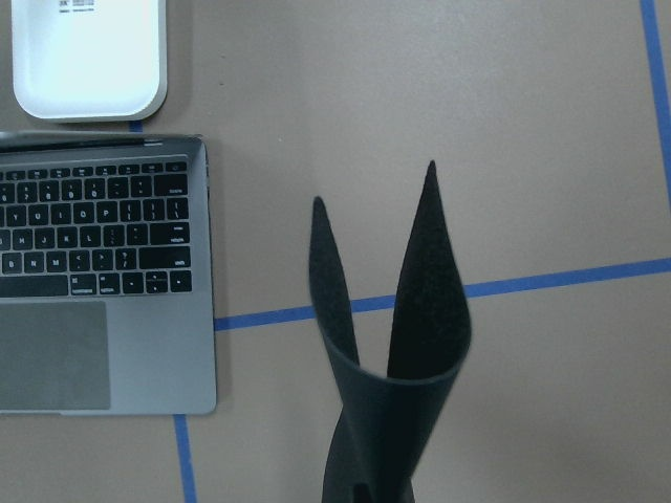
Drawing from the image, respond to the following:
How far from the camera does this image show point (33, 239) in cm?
38.0

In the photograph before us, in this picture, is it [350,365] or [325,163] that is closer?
[350,365]

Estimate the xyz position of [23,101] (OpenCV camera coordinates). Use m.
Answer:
(-0.244, -0.116, 0.377)

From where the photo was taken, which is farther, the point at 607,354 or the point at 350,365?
the point at 607,354

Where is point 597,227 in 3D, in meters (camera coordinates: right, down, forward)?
(0.193, -0.016, 0.358)

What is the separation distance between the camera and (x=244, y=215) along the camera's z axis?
0.374m

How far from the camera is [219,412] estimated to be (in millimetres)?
375

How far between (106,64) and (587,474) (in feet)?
1.563

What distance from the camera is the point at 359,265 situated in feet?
1.206

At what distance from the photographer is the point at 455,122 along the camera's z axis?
1.199 ft

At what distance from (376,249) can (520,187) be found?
11.7 centimetres

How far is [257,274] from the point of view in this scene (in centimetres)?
37.3

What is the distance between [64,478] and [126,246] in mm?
192

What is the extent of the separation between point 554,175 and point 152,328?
0.326 metres

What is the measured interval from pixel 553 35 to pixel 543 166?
98 millimetres

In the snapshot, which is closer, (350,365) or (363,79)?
(350,365)

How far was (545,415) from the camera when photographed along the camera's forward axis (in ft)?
1.181

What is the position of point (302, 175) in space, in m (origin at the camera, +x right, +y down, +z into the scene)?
(-0.026, -0.057, 0.372)

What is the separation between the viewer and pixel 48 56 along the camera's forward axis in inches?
14.69

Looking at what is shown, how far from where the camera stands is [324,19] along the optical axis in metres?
0.373

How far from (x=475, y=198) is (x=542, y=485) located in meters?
0.220
